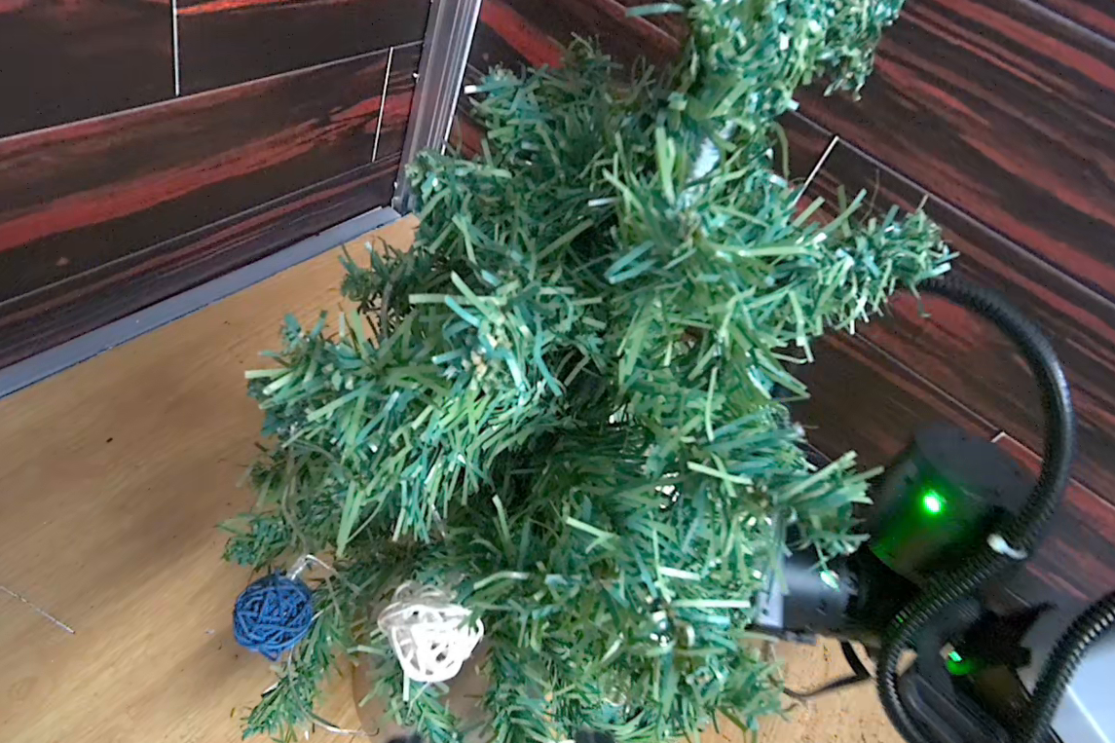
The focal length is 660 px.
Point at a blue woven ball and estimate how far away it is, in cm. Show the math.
Pixel: (274, 611)
Edges: (238, 598), (307, 631)
Size in pixels = sqrt((307 - 238)**2 + (631 - 598)**2) = 76 px
Actual size ~ 2.9 cm
Depth = focal length * actual size / size in pixels = 660 * 2.9 / 76 = 25.2 cm
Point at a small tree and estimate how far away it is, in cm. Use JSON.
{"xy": [534, 440], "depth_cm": 19.8}
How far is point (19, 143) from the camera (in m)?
0.386
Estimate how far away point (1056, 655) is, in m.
0.233
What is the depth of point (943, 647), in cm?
27.3
